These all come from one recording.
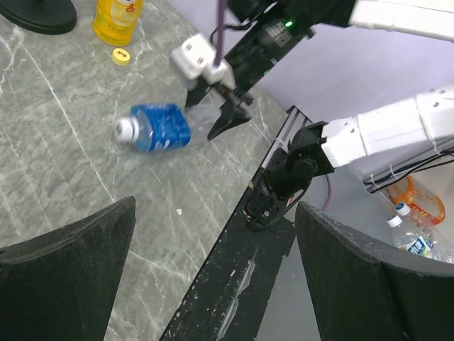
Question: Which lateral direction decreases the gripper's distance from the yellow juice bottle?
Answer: Left

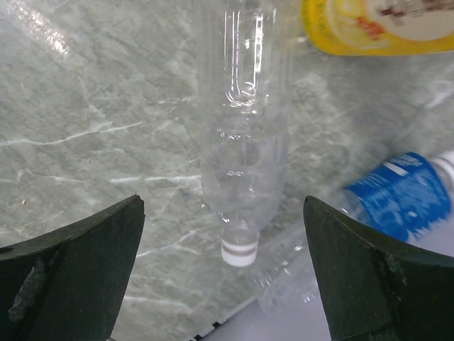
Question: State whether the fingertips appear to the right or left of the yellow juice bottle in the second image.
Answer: Left

